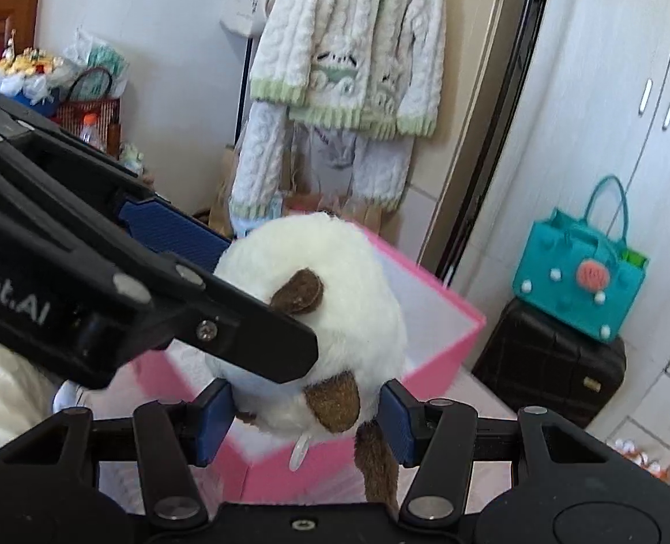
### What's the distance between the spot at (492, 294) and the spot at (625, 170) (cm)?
Estimated: 53.6 centimeters.

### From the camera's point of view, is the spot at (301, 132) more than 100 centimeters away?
Yes

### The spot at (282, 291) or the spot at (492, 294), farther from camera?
It would be the spot at (492, 294).

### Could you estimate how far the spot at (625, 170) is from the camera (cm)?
87.0 centimeters or so.

